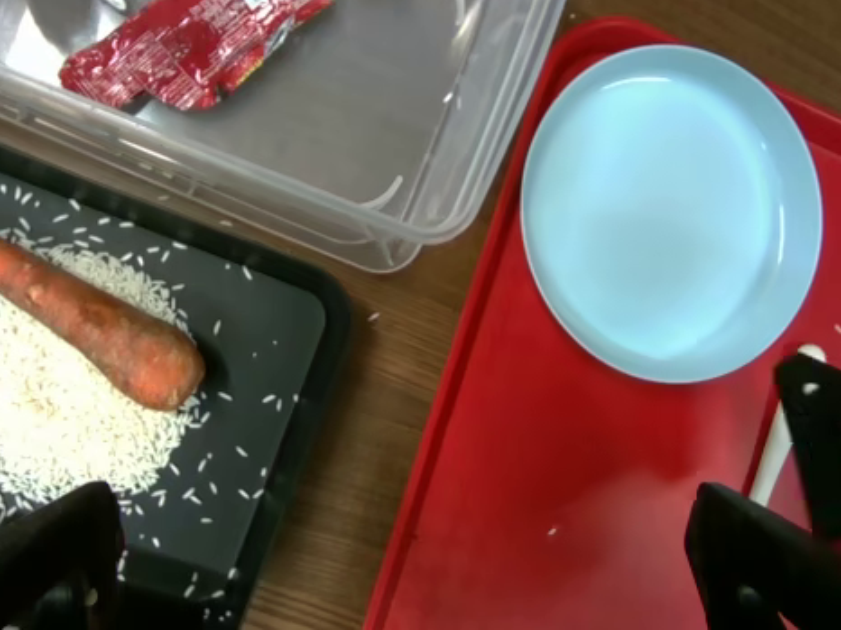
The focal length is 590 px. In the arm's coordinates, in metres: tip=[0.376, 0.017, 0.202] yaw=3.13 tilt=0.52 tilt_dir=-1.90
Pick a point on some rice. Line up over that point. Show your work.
Rice: at (11, 405)
Where the gripper would land: (333, 388)
Offset right in the image ≈ -0.150 m
Offset up in the image ≈ -0.008 m
Image right, in the arm's axes = (cos(yaw), sin(yaw)) = (cos(3.13), sin(3.13)) = (-1.000, 0.012)
Image up, in the arm's axes = (-sin(yaw), cos(yaw)) = (-0.012, -1.000)
Move = offset right × image right + offset up × image up = -0.150 × (-1.000, 0.012) + (-0.008) × (-0.012, -1.000) = (0.150, 0.006) m
Goal = tip + move = (0.376, 0.017) + (0.150, 0.006) = (0.526, 0.023) m
Distance to move = √(0.150² + 0.006²) = 0.150 m
Lined up already (within 0.02 m)? 0.150 ≥ 0.02, so no
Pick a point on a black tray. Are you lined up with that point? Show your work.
Black tray: at (282, 342)
Where the gripper would land: (333, 388)
Offset right in the image ≈ -0.026 m
Offset up in the image ≈ 0.023 m
Image right, in the arm's axes = (cos(yaw), sin(yaw)) = (cos(3.13), sin(3.13)) = (-1.000, 0.012)
Image up, in the arm's axes = (-sin(yaw), cos(yaw)) = (-0.012, -1.000)
Move = offset right × image right + offset up × image up = -0.026 × (-1.000, 0.012) + 0.023 × (-0.012, -1.000) = (0.026, -0.023) m
Goal = tip + move = (0.376, 0.017) + (0.026, -0.023) = (0.402, -0.006) m
Distance to move = √(0.026² + (-0.023)²) = 0.035 m
Lined up (within 0.02 m)? 0.035 ≥ 0.02, so no
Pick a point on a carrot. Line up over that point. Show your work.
Carrot: at (58, 305)
Where the gripper would land: (333, 388)
Offset right in the image ≈ -0.120 m
Offset up in the image ≈ 0.039 m
Image right, in the arm's axes = (cos(yaw), sin(yaw)) = (cos(3.13), sin(3.13)) = (-1.000, 0.012)
Image up, in the arm's axes = (-sin(yaw), cos(yaw)) = (-0.012, -1.000)
Move = offset right × image right + offset up × image up = -0.120 × (-1.000, 0.012) + 0.039 × (-0.012, -1.000) = (0.120, -0.040) m
Goal = tip + move = (0.376, 0.017) + (0.120, -0.040) = (0.496, -0.023) m
Distance to move = √(0.120² + (-0.040)²) = 0.126 m
Lined up already (within 0.02 m)? 0.126 ≥ 0.02, so no
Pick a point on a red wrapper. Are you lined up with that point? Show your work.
Red wrapper: at (192, 33)
Where the gripper would land: (333, 388)
Offset right in the image ≈ -0.071 m
Offset up in the image ≈ 0.168 m
Image right, in the arm's axes = (cos(yaw), sin(yaw)) = (cos(3.13), sin(3.13)) = (-1.000, 0.012)
Image up, in the arm's axes = (-sin(yaw), cos(yaw)) = (-0.012, -1.000)
Move = offset right × image right + offset up × image up = -0.071 × (-1.000, 0.012) + 0.168 × (-0.012, -1.000) = (0.069, -0.169) m
Goal = tip + move = (0.376, 0.017) + (0.069, -0.169) = (0.445, -0.152) m
Distance to move = √(0.069² + (-0.169)²) = 0.183 m
Lined up (within 0.02 m)? 0.183 ≥ 0.02, so no
